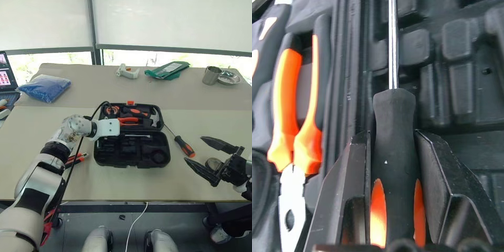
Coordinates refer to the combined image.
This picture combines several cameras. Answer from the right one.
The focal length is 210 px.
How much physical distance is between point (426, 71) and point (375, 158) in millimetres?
51

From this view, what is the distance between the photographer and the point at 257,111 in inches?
5.79

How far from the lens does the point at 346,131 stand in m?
0.10

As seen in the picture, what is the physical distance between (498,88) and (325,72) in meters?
0.09

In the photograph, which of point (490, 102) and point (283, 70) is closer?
point (490, 102)

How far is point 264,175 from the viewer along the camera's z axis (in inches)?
5.21

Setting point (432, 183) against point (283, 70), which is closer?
point (432, 183)

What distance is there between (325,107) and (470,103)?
0.247 ft

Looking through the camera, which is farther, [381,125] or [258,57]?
[258,57]

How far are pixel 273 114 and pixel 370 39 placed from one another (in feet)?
0.26

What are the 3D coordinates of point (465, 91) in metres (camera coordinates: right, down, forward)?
(0.038, -0.015, 0.090)

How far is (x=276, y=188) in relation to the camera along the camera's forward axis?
0.421 ft

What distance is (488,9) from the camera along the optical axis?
0.313 ft

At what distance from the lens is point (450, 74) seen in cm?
9.7

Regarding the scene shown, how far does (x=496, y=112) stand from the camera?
8.8 cm

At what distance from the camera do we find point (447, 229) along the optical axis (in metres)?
0.06

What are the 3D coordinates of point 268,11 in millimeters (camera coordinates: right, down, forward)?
(-96, -99, 177)

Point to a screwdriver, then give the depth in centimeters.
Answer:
(393, 136), 8.8 centimeters
